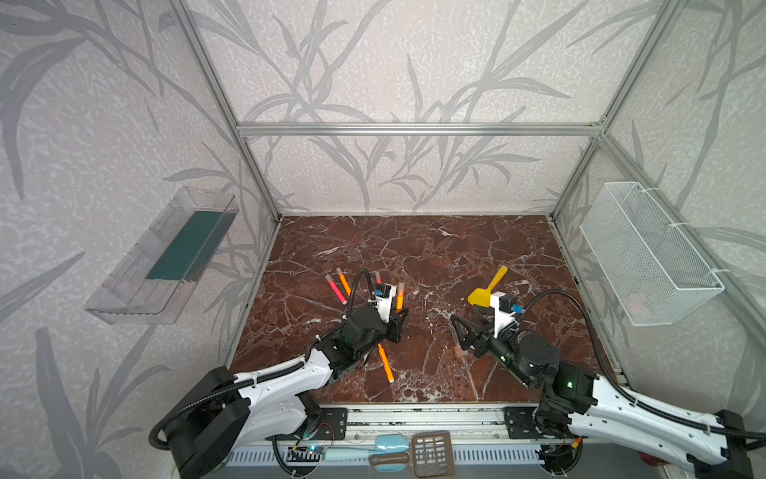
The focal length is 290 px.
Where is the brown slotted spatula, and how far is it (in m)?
(431, 455), 0.715 m
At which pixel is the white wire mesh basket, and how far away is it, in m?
(659, 273), 0.634 m
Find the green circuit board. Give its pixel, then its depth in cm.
(312, 453), 72.1 cm
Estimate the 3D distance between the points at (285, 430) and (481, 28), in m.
1.066
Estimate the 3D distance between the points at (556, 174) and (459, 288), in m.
0.597
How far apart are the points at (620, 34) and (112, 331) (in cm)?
138.1
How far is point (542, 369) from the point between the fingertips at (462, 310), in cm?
21.7
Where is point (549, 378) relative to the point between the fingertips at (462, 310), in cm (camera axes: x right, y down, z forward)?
12.4, 8.2, -17.5
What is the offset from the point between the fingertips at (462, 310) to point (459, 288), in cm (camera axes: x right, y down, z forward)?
5.0, -0.2, 30.6
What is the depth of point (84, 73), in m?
0.528
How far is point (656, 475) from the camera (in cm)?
70.5
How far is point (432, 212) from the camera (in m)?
1.259
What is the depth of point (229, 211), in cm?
76.9
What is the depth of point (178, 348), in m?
0.748
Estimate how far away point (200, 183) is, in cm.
83.0
